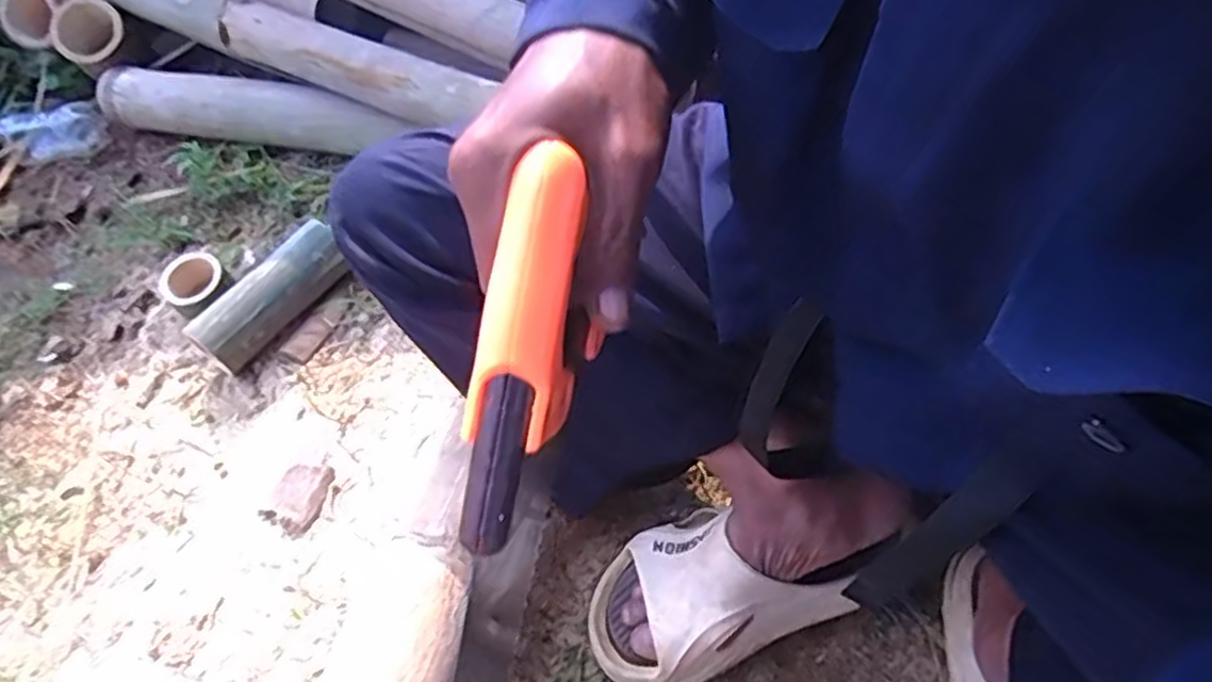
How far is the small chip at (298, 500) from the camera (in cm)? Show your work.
Endpoints: (321, 465), (291, 536)
True size ≈ 6.8 cm
Size in pixels = sqrt((321 - 291)^2 + (536 - 465)^2) = 77 px
Focal length ≈ 760 px
Depth = focal length * true size / size in pixels = 760 * 6.8 / 77 = 67.1 cm
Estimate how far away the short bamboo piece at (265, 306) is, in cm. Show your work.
Endpoints: (201, 350), (332, 232)
True size ≈ 17.6 cm
Size in pixels = sqrt((332 - 201)^2 + (350 - 232)^2) = 176 px
Depth = focal length * true size / size in pixels = 760 * 17.6 / 176 = 76.0 cm
